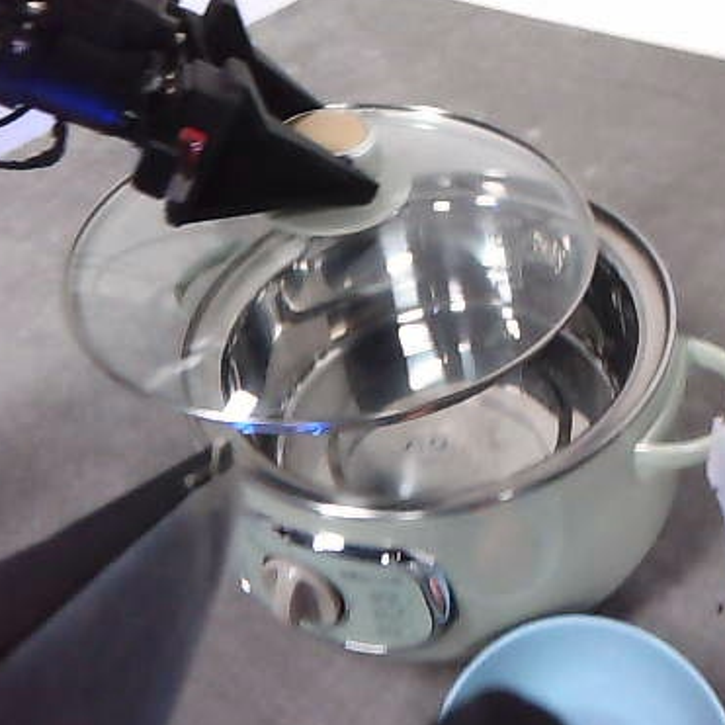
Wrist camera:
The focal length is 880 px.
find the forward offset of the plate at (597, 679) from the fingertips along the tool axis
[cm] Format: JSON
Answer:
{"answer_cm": 18.9}
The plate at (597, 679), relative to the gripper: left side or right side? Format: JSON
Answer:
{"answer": "right"}
